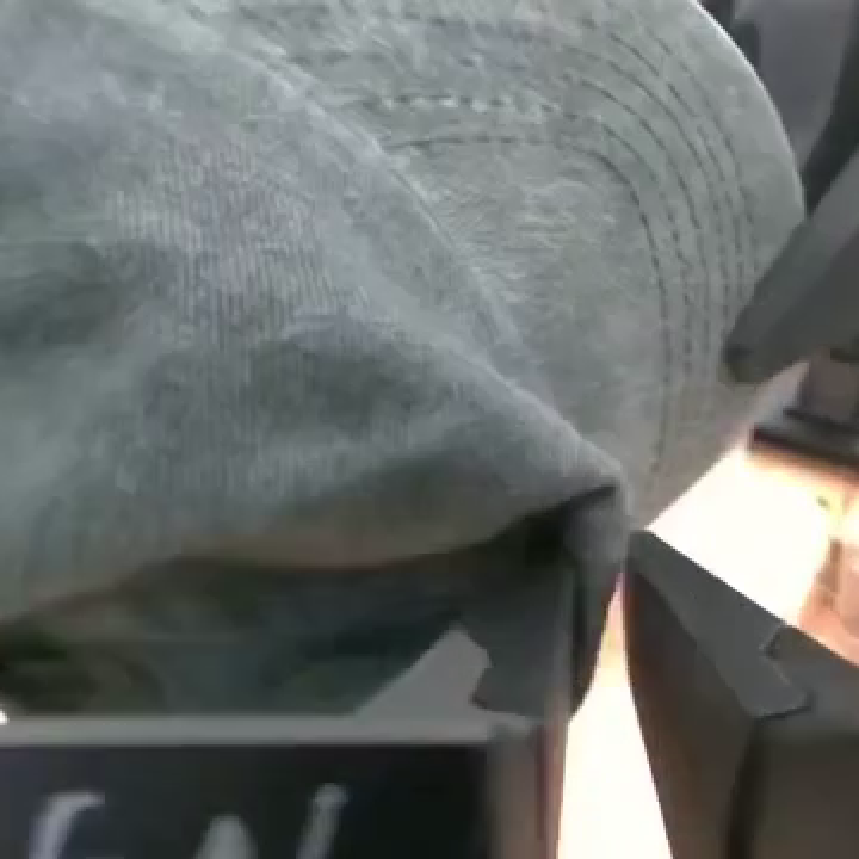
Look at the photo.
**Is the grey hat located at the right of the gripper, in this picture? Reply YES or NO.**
NO.

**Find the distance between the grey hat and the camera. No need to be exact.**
About 3 inches.

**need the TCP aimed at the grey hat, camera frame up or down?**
Up.

